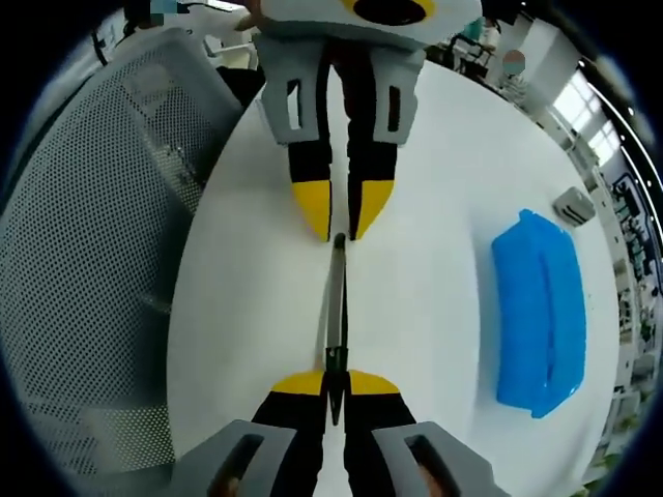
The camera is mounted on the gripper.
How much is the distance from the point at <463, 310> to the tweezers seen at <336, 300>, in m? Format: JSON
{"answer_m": 0.10}
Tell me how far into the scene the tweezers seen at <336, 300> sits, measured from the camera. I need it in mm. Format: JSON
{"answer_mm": 137}
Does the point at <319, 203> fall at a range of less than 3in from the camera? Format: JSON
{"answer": false}
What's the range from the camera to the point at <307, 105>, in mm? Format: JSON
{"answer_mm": 87}
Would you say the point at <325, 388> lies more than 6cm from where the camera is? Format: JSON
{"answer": true}
